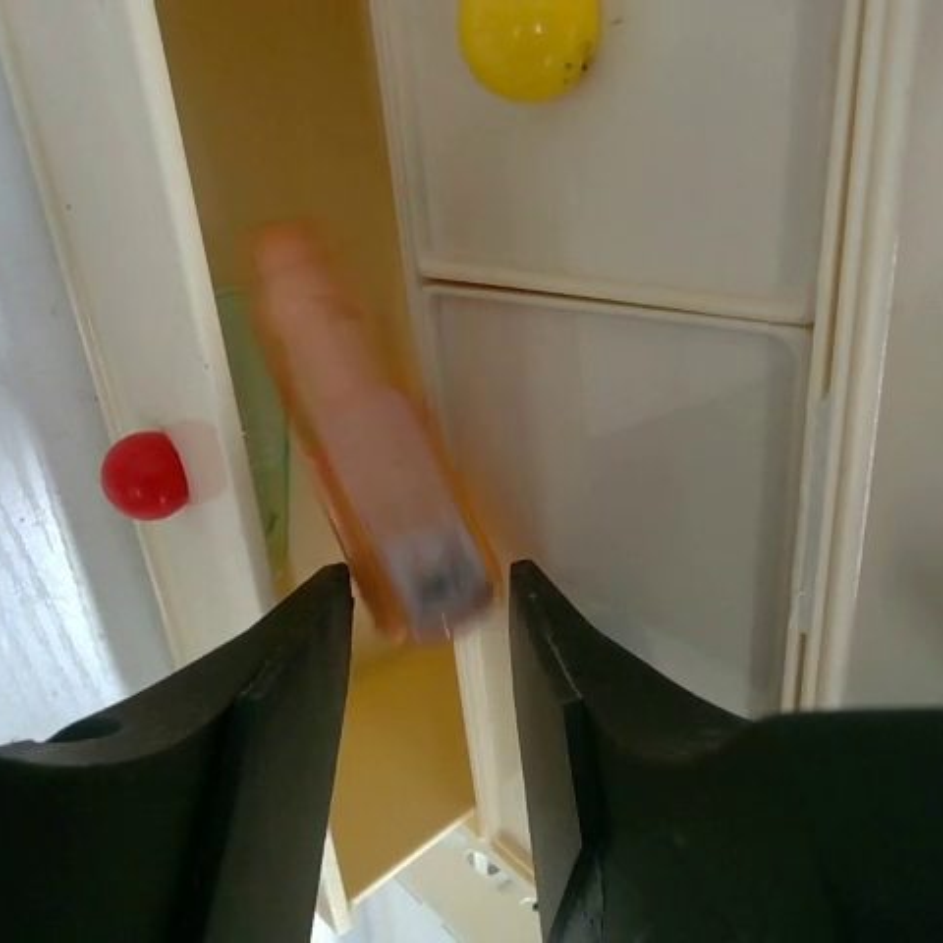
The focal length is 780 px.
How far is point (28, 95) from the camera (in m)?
0.162
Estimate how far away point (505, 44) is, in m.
0.101
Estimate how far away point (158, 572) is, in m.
0.209
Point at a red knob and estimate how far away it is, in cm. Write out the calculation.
Position in the image: (142, 472)
Edges: (129, 437), (156, 519)
Size in pixels = sqrt((156 - 129)^2 + (519 - 437)^2) = 86 px
True size ≈ 1.8 cm
Depth = focal length * true size / size in pixels = 780 * 1.8 / 86 = 16.3 cm
